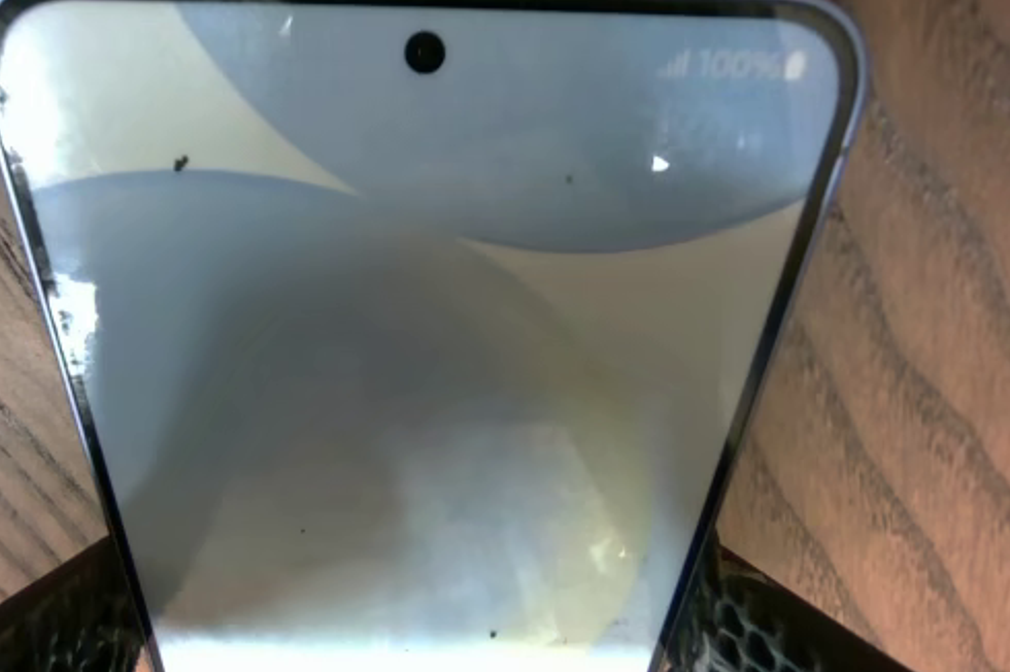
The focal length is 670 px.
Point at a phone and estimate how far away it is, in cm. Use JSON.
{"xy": [417, 209], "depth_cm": 6.3}
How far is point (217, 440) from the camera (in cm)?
7.7
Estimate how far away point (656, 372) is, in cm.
7.2
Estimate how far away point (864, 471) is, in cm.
9.5
